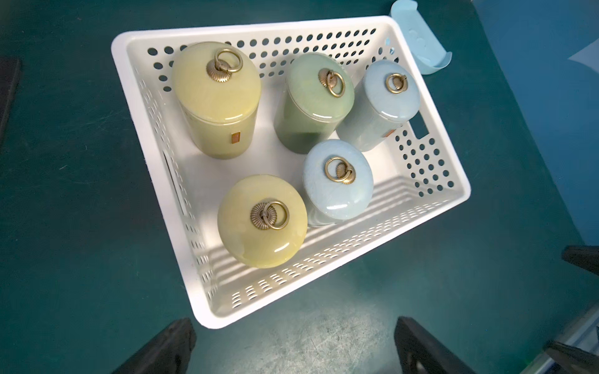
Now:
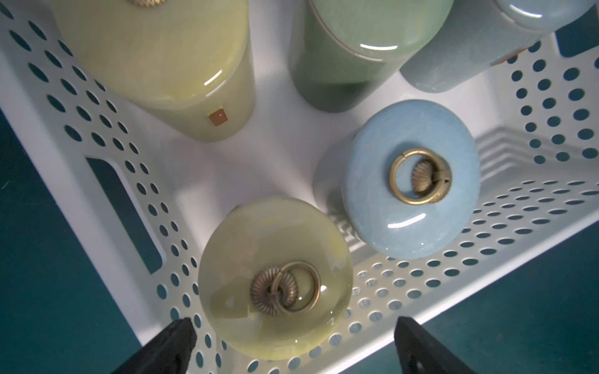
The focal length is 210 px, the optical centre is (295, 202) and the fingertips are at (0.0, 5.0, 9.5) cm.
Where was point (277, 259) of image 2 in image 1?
[265, 200]
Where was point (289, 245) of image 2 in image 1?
[272, 194]
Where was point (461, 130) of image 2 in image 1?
[359, 154]
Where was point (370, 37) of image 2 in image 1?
[318, 111]
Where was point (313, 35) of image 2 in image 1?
[288, 111]
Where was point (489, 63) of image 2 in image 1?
[381, 135]
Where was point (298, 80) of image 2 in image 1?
[279, 133]
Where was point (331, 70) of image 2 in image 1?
[298, 126]
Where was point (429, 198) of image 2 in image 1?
[344, 179]
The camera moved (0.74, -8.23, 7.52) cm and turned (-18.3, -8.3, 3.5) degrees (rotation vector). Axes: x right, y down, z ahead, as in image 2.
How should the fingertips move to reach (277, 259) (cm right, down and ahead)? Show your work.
Match in image 1: (265, 200)
Lens distortion: small
With the camera's turn undone = (265, 200) rotated by (18.3, 8.3, -3.5) degrees = (293, 132)
Disparity in y = 132 - 259 = -127 px
Pixels from centre = 132 - 202 = -70 px
Depth = (focal length * move down - pixels from centre * move ahead) / disparity = (210 * (-8.23) - (-70) * 7.52) / (-127) = (-1728.3 - (-526.4)) / (-127) = -1201.9 / (-127) = 9.5 cm
Right of the camera ~ -0.8 cm
Down from the camera ~ 2.4 cm
Offset = (right, down, depth) - fingertips = (-0.8, 2.4, 9.5) - (0.0, 5.0, 9.5) = (-0.8, -2.6, 0.0) cm
Is that point where the fingertips would close? no
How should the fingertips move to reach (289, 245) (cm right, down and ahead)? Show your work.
Match in image 1: (272, 194)
Lens distortion: small
With the camera's turn undone = (272, 194) rotated by (18.3, 8.3, -3.5) degrees = (300, 124)
Disparity in y = 124 - 245 = -121 px
Pixels from centre = 124 - 202 = -78 px
Depth = (focal length * move down - pixels from centre * move ahead) / disparity = (210 * (-8.23) - (-78) * 7.52) / (-121) = (-1728.3 - (-586.56)) / (-121) = -1141.74 / (-121) = 9.4 cm
Right of the camera = (x - centre x) * depth / focal length = (289 - 295) * 9.4 / 210 = -0.3 cm
Down from the camera = (y - centre y) * depth / focal length = (245 - 202) * 9.4 / 210 = 1.9 cm
Offset = (right, down, depth) - fingertips = (-0.3, 1.9, 9.4) - (0.0, 5.0, 9.5) = (-0.3, -3.1, -0.1) cm
Is that point where the fingertips would close? no
